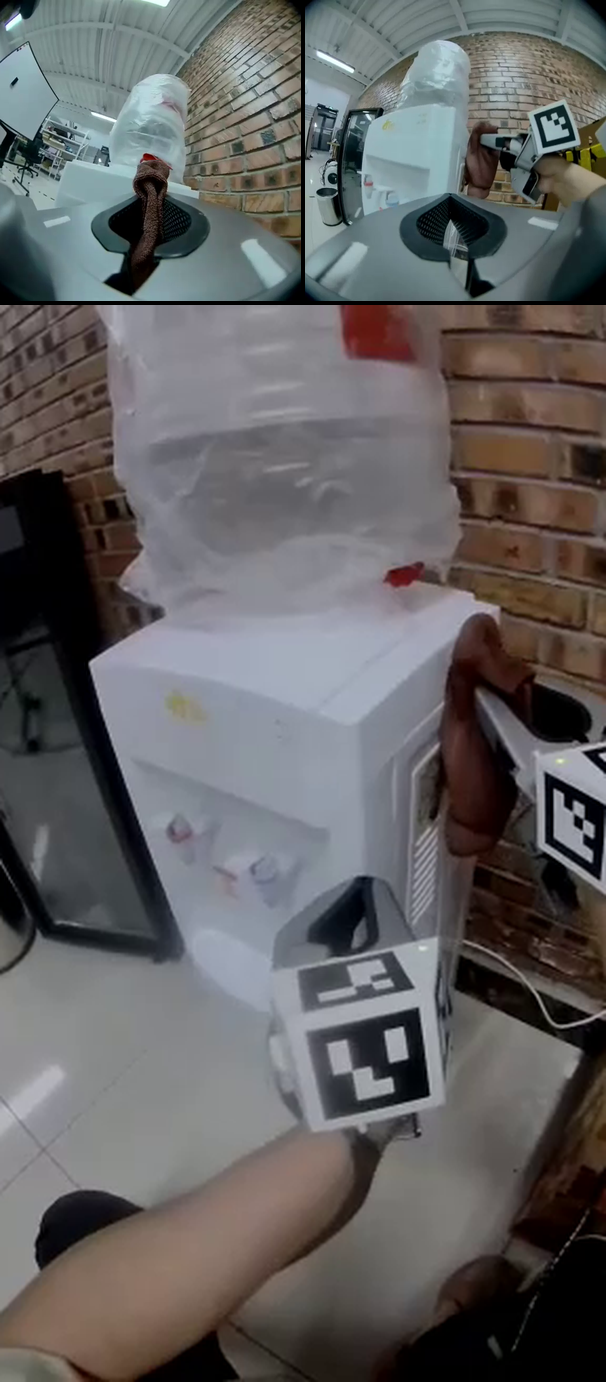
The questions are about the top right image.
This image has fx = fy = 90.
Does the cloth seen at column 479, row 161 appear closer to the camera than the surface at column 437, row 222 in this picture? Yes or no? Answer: No
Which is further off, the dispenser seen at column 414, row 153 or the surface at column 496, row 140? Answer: The surface at column 496, row 140
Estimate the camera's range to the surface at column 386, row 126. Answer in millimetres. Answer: Approximately 161 millimetres
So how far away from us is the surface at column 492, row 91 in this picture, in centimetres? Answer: Approximately 52.4 centimetres
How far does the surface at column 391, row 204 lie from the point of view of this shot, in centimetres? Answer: Approximately 11.3 centimetres
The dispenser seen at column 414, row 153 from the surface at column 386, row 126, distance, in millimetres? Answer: Approximately 113 millimetres
